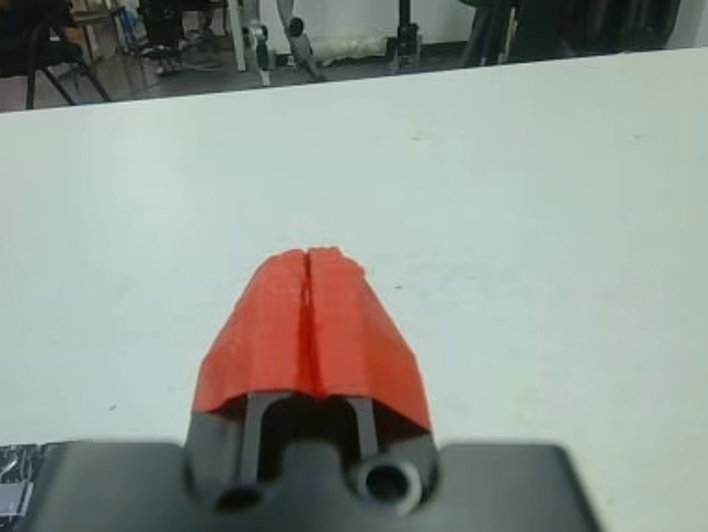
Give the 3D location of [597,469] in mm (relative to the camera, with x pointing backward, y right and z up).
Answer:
(-192, 83, -70)

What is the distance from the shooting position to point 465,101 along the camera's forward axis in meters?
0.56

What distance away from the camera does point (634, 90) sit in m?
0.55

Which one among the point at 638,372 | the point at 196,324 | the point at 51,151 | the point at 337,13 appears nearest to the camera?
the point at 638,372

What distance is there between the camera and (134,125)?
1.890ft

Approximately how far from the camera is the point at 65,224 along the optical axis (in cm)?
38.3

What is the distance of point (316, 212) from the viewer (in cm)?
37.3

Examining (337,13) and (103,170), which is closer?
(103,170)

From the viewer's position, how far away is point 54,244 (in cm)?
35.7

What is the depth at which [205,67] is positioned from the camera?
10.442 ft

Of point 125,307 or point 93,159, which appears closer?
point 125,307

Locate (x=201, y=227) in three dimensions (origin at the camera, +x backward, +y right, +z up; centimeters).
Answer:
(-36.7, -10.2, 2.5)

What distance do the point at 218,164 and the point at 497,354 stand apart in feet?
1.00

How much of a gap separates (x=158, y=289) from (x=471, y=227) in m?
0.19

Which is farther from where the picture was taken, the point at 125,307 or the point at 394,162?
the point at 394,162

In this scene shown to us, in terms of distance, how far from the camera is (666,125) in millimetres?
467

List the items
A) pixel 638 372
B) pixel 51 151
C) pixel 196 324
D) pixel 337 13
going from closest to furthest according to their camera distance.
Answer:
pixel 638 372 → pixel 196 324 → pixel 51 151 → pixel 337 13

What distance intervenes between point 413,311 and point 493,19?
7.690 feet

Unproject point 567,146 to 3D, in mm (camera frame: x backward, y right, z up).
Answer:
(-445, 160, 89)

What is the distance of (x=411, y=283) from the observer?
0.971 ft

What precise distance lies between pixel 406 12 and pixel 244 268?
2715mm

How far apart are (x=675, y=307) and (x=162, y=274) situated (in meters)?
0.26

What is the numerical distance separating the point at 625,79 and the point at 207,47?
2951 millimetres
